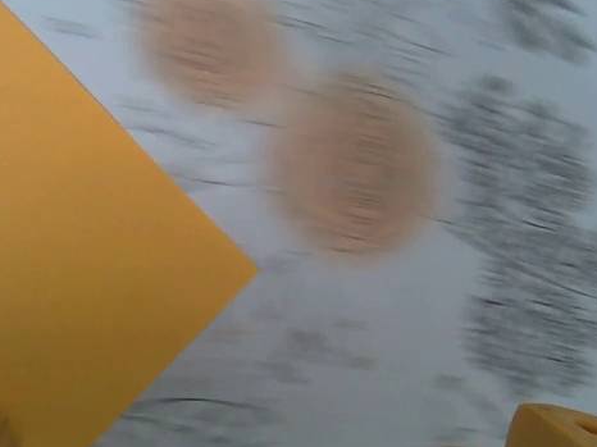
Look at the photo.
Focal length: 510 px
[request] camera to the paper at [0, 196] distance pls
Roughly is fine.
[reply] 0.09 m
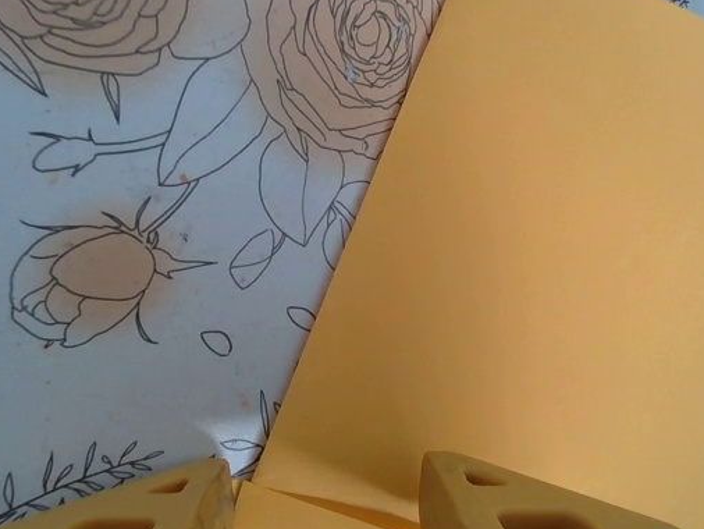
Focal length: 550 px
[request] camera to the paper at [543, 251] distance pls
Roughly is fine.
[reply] 0.11 m
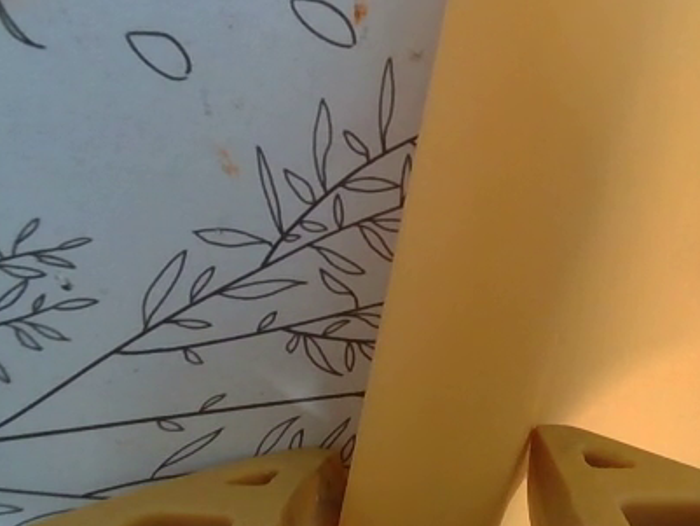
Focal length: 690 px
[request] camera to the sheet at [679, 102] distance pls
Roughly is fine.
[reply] 0.08 m
